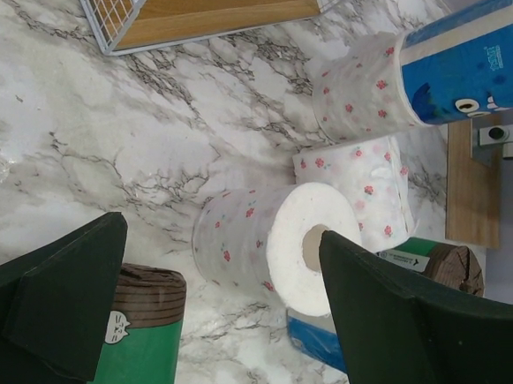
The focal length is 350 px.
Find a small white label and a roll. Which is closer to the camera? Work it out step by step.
Small white label: pixel (416, 262), depth ≈ 40.7 cm
Roll: pixel (257, 236), depth ≈ 26.1 cm
Comparison: 26.1 < 40.7
Answer: roll
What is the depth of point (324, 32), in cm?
47.2
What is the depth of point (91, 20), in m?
0.292
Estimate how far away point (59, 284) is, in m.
0.094
